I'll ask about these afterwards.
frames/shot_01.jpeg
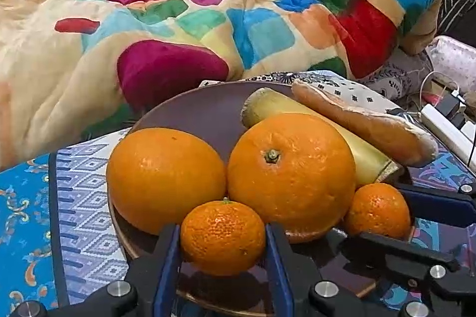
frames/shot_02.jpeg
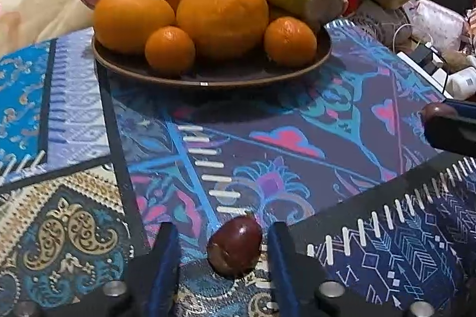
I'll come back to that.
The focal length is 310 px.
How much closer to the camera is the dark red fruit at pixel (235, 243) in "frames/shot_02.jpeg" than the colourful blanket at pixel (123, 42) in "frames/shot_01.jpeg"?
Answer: 24.5 cm.
